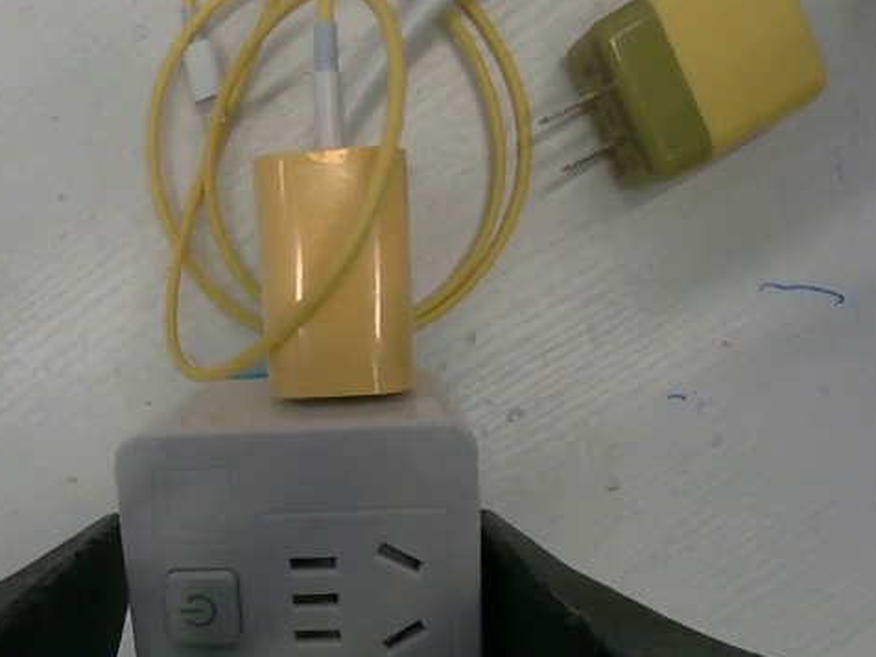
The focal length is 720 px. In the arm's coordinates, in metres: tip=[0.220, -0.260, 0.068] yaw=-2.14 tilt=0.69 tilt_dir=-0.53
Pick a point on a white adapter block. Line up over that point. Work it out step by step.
White adapter block: pixel (301, 536)
Spot straight below the gripper: (300, 521)
Offset right in the image ≈ 0.002 m
Offset up in the image ≈ 0.008 m (as if seen from straight overhead; perspective puts the point's pixel below the landing spot)
Image right, in the arm's axes = (cos(yaw), sin(yaw)) = (cos(-2.14), sin(-2.14)) = (-0.539, -0.842)
Image up, in the arm's axes = (-sin(yaw), cos(yaw)) = (0.842, -0.539)
Move = offset right × image right + offset up × image up = 0.002 × (-0.539, -0.842) + 0.008 × (0.842, -0.539) = (0.006, -0.006) m
Target = tip + move = (0.220, -0.260) + (0.006, -0.006) = (0.226, -0.266) m
Length of the move = √(0.006² + (-0.006)²) = 0.008 m
Already lined up (within 0.02 m)? 0.008 < 0.02, so yes
